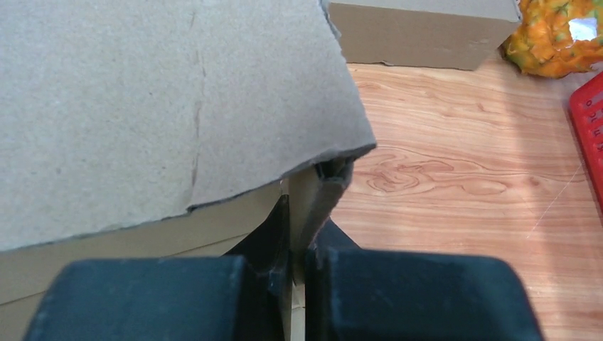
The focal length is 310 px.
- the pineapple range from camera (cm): 27.5
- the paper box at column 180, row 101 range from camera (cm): 6.6
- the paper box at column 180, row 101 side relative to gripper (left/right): left
